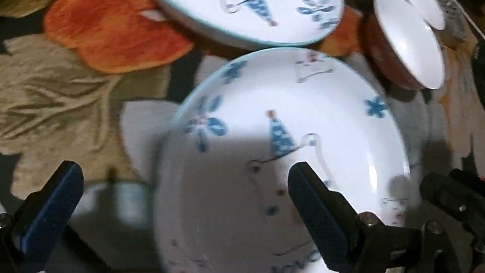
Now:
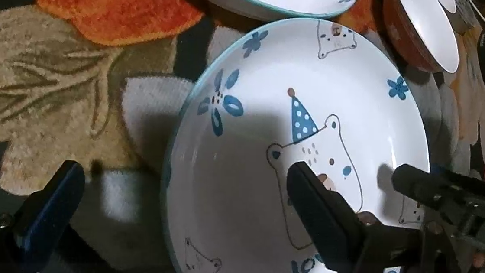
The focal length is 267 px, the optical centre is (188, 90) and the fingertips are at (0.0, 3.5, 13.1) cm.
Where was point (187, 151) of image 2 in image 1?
[174, 166]
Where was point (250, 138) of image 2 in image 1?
[232, 155]
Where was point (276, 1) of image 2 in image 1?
[258, 32]
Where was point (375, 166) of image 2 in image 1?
[354, 180]
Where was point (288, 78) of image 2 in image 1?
[268, 101]
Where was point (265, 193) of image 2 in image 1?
[245, 203]
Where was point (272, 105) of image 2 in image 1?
[253, 125]
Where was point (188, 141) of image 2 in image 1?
[175, 157]
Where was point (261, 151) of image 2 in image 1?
[241, 166]
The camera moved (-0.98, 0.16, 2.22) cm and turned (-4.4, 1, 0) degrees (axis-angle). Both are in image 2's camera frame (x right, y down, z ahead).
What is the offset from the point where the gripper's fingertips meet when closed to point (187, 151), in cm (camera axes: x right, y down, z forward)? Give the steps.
Match in image 1: (174, 166)
Lens distortion: small
Without the rotation = (174, 166) rotated by (4.4, -1, 0) degrees = (170, 144)
Disparity in x = 170 - 187 = -17 px
Pixels from centre = 170 - 188 = -18 px
Depth = (focal length * move right - pixels from centre * move ahead) / disparity = (267 * (-0.98) - (-18) * 2.22) / (-17) = (-261.66 - (-39.96)) / (-17) = -221.7 / (-17) = 13.0 cm
Right of the camera = (x - centre x) * depth / focal length = (187 - 188) * 13.0 / 267 = 0.0 cm
Down from the camera = (y - centre y) * depth / focal length = (151 - 90) * 13.0 / 267 = 3.0 cm
Offset = (right, down, depth) - fingertips = (0.0, 3.0, 13.0) - (0.0, 3.5, 13.1) = (0.0, -0.5, -0.1) cm
Between the fingers? yes
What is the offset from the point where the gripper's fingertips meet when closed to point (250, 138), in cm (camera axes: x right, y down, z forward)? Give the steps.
Match in image 1: (232, 155)
Lens distortion: small
Without the rotation = (232, 155) rotated by (4.4, -1, 0) degrees = (227, 133)
Disparity in x = 227 - 250 = -23 px
Pixels from centre = 227 - 188 = 39 px
Depth = (focal length * move right - pixels from centre * move ahead) / disparity = (267 * (-0.98) - 39 * 2.22) / (-23) = (-261.66 - 86.58) / (-23) = -348.24 / (-23) = 15.1 cm
Right of the camera ≈ 3.7 cm
Down from the camera ≈ 2.8 cm
Offset = (right, down, depth) - fingertips = (3.7, 2.8, 15.1) - (0.0, 3.5, 13.1) = (3.7, -0.7, 2.0) cm
Between the fingers? no
